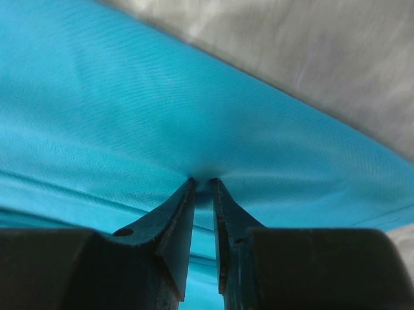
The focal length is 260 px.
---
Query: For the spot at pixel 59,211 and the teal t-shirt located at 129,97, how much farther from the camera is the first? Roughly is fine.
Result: Roughly 0.05 meters
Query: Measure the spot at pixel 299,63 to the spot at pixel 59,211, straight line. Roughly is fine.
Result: Roughly 0.17 meters
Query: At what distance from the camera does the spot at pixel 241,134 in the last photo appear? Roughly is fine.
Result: Roughly 0.13 meters
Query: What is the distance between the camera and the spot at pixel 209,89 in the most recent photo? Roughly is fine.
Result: Roughly 0.11 meters
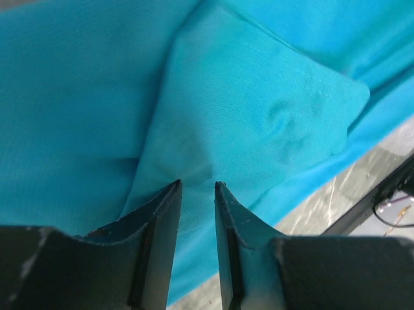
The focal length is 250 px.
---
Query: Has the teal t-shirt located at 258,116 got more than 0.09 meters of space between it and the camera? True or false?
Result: True
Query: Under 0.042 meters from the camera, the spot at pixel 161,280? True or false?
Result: False
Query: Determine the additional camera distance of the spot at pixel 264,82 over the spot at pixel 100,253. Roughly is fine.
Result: Roughly 0.11 meters
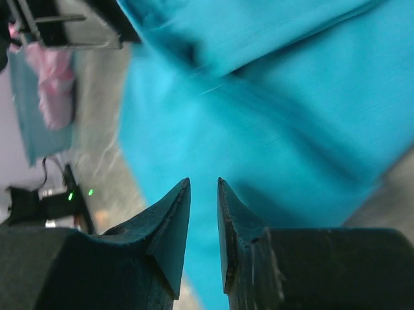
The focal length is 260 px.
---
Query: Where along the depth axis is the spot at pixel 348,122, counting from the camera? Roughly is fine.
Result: Roughly 0.10 meters
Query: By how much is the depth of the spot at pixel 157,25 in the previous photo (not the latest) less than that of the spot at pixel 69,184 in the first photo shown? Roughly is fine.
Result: 0.04 meters
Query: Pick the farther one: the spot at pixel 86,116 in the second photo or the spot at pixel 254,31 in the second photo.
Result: The spot at pixel 254,31 in the second photo
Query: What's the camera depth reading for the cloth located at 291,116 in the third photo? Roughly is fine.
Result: Roughly 0.12 meters
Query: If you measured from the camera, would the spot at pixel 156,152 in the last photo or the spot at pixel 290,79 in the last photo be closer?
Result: The spot at pixel 290,79 in the last photo
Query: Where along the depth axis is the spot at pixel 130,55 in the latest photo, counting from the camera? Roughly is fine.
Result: Roughly 0.27 meters
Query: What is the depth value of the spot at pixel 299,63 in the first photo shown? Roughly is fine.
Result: Roughly 0.11 meters
